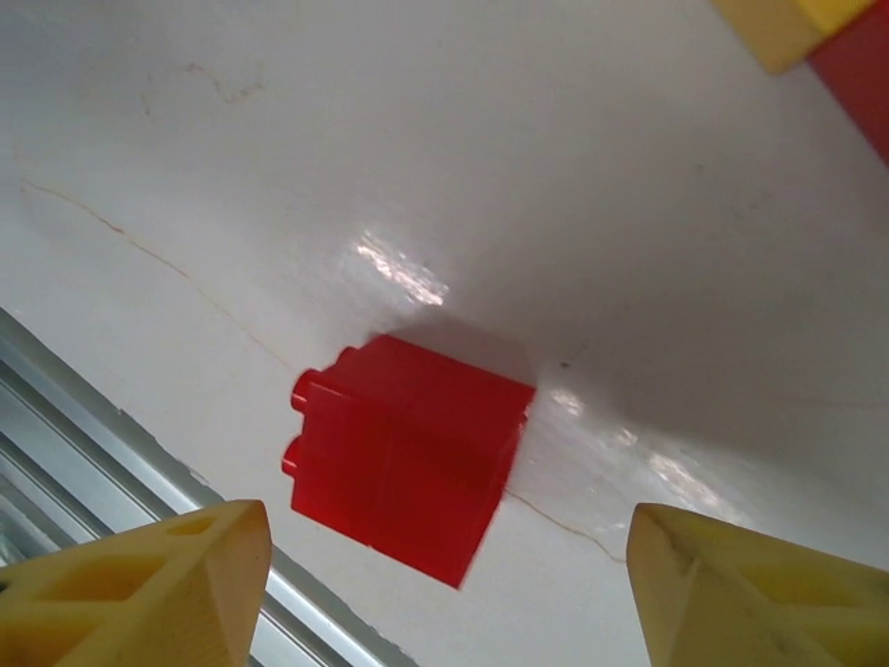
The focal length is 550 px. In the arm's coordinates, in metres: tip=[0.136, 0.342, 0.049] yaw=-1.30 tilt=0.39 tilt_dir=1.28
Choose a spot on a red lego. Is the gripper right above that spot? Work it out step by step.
Red lego: at (404, 466)
Where the gripper would land: (457, 515)
Gap right in the image ≈ -0.009 m
Gap up in the image ≈ 0.008 m
Image right, in the arm's axes = (cos(yaw), sin(yaw)) = (cos(-1.30), sin(-1.30)) = (0.267, -0.964)
Image up, in the arm's axes = (-sin(yaw), cos(yaw)) = (0.964, 0.267)
Move = gap right · image right + gap up · image up = -0.009 · (0.267, -0.964) + 0.008 · (0.964, 0.267) = (0.005, 0.011) m
Target = tip + move = (0.136, 0.342) + (0.005, 0.011) = (0.141, 0.353) m
Length of the move = √(0.005² + 0.011²) = 0.012 m
Lined up (within 0.02 m)? 0.012 < 0.02, so yes
